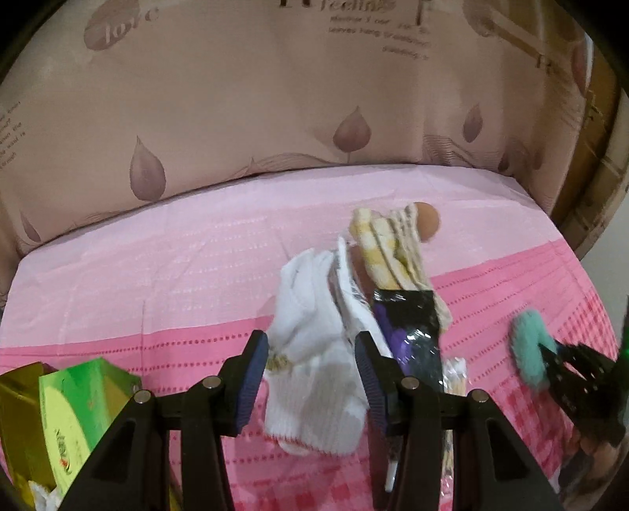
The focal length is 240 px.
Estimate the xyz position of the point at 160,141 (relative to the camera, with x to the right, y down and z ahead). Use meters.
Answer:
(-0.185, -0.158, 0.225)

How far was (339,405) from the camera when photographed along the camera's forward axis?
4.92 inches

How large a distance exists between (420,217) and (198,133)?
0.278 m

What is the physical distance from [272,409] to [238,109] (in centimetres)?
30.5

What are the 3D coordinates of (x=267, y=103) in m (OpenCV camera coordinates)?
(-0.051, -0.200, 0.238)

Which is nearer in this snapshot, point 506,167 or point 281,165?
point 281,165

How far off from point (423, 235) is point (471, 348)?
132 millimetres

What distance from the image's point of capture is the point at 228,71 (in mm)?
193

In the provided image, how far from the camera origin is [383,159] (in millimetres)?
339

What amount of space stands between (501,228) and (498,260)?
0.087 m

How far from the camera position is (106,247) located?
9.45 inches

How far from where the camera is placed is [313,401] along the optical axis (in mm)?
130

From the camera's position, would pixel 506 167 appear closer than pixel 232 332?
No

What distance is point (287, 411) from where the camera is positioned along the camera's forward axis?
135 millimetres

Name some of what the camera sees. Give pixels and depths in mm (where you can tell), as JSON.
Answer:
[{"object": "gold tray", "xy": [16, 397]}, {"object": "white sock", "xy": [311, 354], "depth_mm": 137}, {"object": "green box", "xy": [75, 409]}, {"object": "black packet", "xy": [413, 330], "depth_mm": 145}, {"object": "folded yellow checked cloth", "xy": [389, 248], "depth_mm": 180}]

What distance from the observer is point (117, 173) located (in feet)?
0.741

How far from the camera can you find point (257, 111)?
0.242 meters

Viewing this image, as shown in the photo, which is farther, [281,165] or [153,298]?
[281,165]
